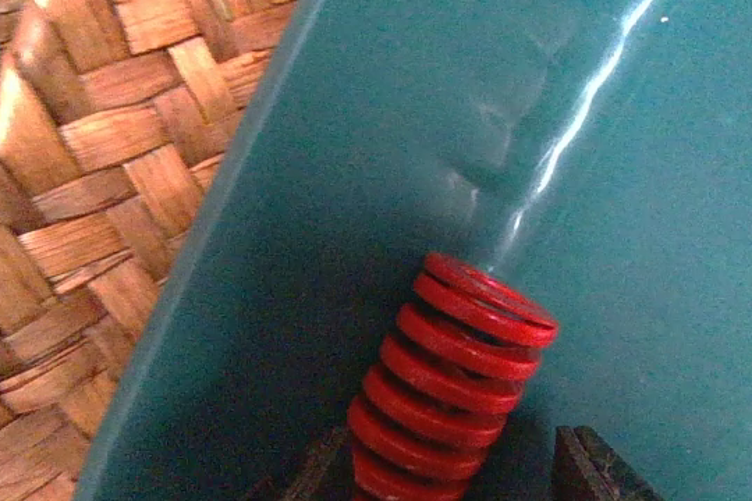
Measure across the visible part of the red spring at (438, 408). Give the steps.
Real size ≈ 2.7 cm
Opposite edges: (370, 370), (493, 440)
Size in the image = √((493 - 370)² + (440 - 370)²) = 142 px
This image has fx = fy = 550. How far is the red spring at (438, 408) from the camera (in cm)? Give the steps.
Depth = focal length · real size / size in the image = 550 · 2.7 / 142 = 10.5 cm
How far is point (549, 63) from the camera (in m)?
0.11
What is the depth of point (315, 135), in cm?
8.7
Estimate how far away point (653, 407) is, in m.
0.10
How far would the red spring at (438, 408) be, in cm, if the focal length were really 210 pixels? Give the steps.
Depth = focal length · real size / size in the image = 210 · 2.7 / 142 = 4.0 cm
